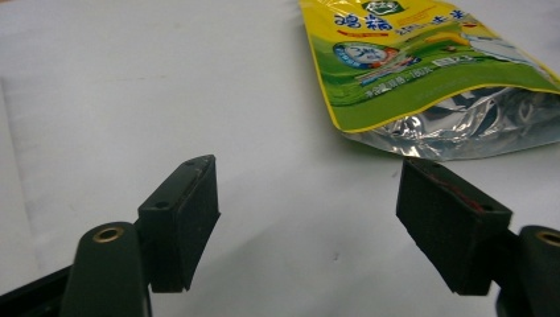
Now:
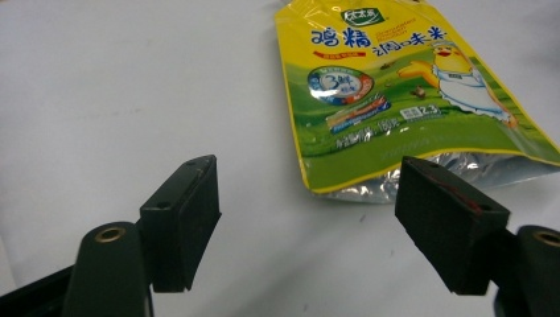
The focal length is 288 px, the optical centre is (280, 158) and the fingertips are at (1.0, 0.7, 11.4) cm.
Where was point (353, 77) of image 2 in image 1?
[377, 49]
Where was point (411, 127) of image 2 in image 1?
[446, 71]
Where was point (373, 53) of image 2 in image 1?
[395, 34]
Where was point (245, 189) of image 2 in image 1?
[269, 145]
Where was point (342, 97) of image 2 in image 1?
[369, 62]
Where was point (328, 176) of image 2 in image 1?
[359, 120]
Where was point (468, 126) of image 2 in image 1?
[507, 70]
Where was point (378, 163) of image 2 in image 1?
[412, 104]
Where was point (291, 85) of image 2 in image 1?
[317, 53]
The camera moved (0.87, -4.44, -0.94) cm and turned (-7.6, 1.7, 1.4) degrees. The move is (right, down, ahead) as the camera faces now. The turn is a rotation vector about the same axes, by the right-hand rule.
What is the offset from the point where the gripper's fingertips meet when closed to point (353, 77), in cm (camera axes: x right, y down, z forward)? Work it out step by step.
Same point in image 1: (377, 49)
Lens distortion: small
Without the rotation = (377, 49) rotated by (7.6, -1.7, -1.4) degrees = (370, 2)
Parallax in y = 2 - 77 = -75 px
Pixels from centre = 2 - 158 = -156 px
Depth = (focal length · move down - pixels from centre · move ahead) / parallax = (288 · (-4.44) - (-156) · (-0.94)) / (-75) = (-1278.72 - 146.64) / (-75) = -1425.36 / (-75) = 19.0 cm
Right of the camera = (x - centre x) · depth / focal length = (353 - 280) · 19.0 / 288 = 4.8 cm
Down from the camera = (y - centre y) · depth / focal length = (77 - 158) · 19.0 / 288 = -5.3 cm
Offset = (right, down, depth) - fingertips = (4.8, -5.3, 19.0) - (1.0, 0.7, 11.4) = (3.8, -6.0, 7.6) cm
Between the fingers? no
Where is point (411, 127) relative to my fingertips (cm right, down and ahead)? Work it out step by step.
Same point in image 1: (446, 71)
Lens distortion: small
Without the rotation = (446, 71) rotated by (7.6, -1.7, -1.4) degrees = (440, 25)
Parallax in y = 25 - 127 = -102 px
Pixels from centre = 25 - 158 = -133 px
Depth = (focal length · move down - pixels from centre · move ahead) / parallax = (288 · (-4.44) - (-133) · (-0.94)) / (-102) = (-1278.72 - 125.02) / (-102) = -1403.74 / (-102) = 13.8 cm
Right of the camera = (x - centre x) · depth / focal length = (411 - 280) · 13.8 / 288 = 6.3 cm
Down from the camera = (y - centre y) · depth / focal length = (127 - 158) · 13.8 / 288 = -1.5 cm
Offset = (right, down, depth) - fingertips = (6.3, -1.5, 13.8) - (1.0, 0.7, 11.4) = (5.3, -2.2, 2.4) cm
Between the fingers? no
